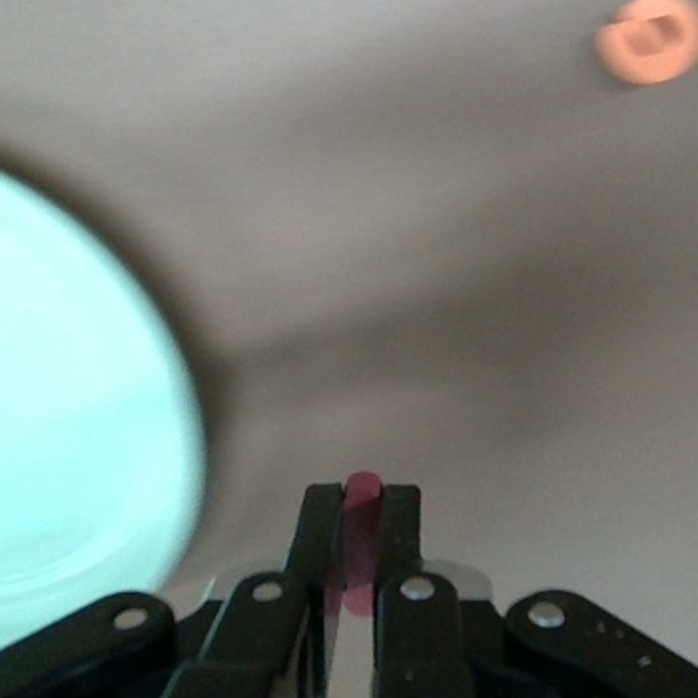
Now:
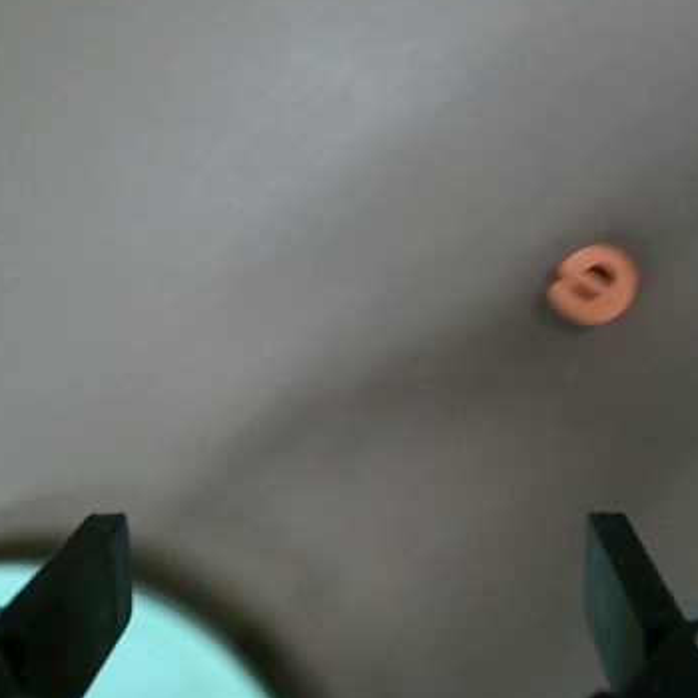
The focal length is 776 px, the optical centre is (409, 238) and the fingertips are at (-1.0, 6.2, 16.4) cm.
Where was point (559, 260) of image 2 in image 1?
[628, 0]
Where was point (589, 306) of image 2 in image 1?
[638, 61]
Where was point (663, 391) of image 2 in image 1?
[677, 180]
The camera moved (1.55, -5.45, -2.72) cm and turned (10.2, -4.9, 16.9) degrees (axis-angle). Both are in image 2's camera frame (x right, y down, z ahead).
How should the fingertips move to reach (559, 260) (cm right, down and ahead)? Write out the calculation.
Same point in image 1: (628, 0)
Lens distortion: small
Without the rotation = (628, 0) rotated by (-10.2, 4.9, -16.9) degrees = (631, 78)
Disparity in y = 78 - 260 = -182 px
Pixels from centre = 78 - 238 = -160 px
Depth = (focal length · move down - pixels from centre · move ahead) / disparity = (776 · (-5.45) - (-160) · (-2.72)) / (-182) = (-4229.2 - 435.2) / (-182) = -4664.4 / (-182) = 25.6 cm
Right of the camera = (x - centre x) · depth / focal length = (559 - 409) · 25.6 / 776 = 4.9 cm
Down from the camera = (y - centre y) · depth / focal length = (260 - 238) · 25.6 / 776 = 0.7 cm
Offset = (right, down, depth) - fingertips = (4.9, 0.7, 25.6) - (-1.0, 6.2, 16.4) = (5.9, -5.5, 9.2) cm
Would the fingertips close on that exact spot? no
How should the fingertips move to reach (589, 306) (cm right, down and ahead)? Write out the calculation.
Same point in image 1: (638, 61)
Lens distortion: small
Without the rotation = (638, 61) rotated by (-10.2, 4.9, -16.9) degrees = (661, 130)
Disparity in y = 130 - 306 = -176 px
Pixels from centre = 130 - 238 = -108 px
Depth = (focal length · move down - pixels from centre · move ahead) / disparity = (776 · (-5.45) - (-108) · (-2.72)) / (-176) = (-4229.2 - 293.76) / (-176) = -4522.96 / (-176) = 25.7 cm
Right of the camera = (x - centre x) · depth / focal length = (589 - 409) · 25.7 / 776 = 6.0 cm
Down from the camera = (y - centre y) · depth / focal length = (306 - 238) · 25.7 / 776 = 2.3 cm
Offset = (right, down, depth) - fingertips = (6.0, 2.3, 25.7) - (-1.0, 6.2, 16.4) = (7.0, -3.9, 9.3) cm
Would the fingertips close on that exact spot? no
